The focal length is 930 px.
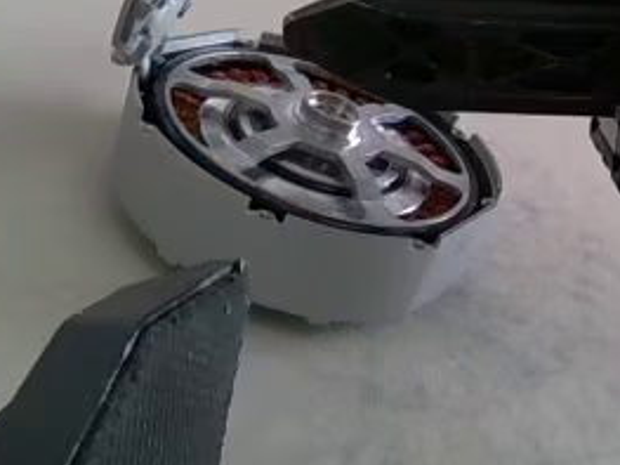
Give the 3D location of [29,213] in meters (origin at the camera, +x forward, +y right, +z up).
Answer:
(0.229, -0.064, 0.004)

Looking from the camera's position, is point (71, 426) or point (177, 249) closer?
point (71, 426)

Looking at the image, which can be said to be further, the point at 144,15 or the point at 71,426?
the point at 144,15

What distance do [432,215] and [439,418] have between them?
0.047m

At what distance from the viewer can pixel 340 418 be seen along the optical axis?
0.201 m

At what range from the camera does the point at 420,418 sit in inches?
8.19

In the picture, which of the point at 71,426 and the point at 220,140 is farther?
the point at 220,140

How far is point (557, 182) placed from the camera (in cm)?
31.7

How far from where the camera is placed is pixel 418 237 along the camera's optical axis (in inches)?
8.06

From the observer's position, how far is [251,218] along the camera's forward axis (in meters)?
0.200

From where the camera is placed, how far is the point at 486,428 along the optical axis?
0.211 meters

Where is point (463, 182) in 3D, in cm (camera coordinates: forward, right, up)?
(23.1, 3.9, 1.2)

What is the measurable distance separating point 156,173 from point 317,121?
44mm

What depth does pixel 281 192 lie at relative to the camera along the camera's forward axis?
0.677 feet

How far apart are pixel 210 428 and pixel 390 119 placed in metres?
0.162

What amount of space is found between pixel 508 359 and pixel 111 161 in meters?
0.116

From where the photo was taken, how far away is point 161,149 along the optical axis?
8.19 inches
